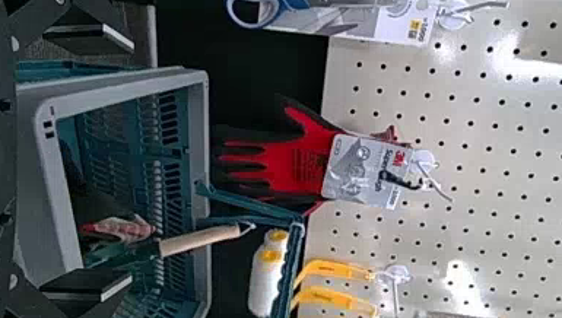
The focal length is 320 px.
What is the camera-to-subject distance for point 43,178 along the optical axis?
0.466ft

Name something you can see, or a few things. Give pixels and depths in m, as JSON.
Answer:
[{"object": "basket", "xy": [38, 169], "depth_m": 0.141}]

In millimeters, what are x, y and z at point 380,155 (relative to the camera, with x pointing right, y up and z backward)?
(107, 4, -339)

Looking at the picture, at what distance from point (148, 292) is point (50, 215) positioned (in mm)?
313

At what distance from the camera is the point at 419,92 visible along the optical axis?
38.8cm

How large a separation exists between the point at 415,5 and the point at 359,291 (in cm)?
39.3

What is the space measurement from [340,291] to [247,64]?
0.365m

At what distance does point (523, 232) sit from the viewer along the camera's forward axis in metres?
0.417

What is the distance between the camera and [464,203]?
1.369 ft

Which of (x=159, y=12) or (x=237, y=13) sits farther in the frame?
(x=159, y=12)

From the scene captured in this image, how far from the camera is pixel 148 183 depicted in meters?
0.364

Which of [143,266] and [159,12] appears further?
[159,12]

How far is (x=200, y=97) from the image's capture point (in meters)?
0.320

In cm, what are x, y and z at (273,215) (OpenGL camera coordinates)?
(-0.8, -6.4, -36.0)

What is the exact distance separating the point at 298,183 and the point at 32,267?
0.261 meters

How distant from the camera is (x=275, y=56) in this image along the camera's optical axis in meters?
0.424

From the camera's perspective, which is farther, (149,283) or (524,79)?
(149,283)

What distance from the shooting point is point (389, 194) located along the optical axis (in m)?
0.353
